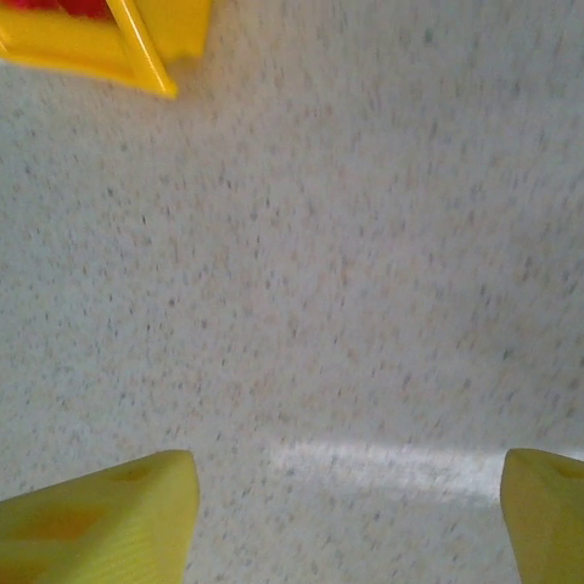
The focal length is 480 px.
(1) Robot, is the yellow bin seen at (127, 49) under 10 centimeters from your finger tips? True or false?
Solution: False
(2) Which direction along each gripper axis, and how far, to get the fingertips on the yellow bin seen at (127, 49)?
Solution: 9.1 centimeters left, 7.8 centimeters up, 15.3 centimeters forward
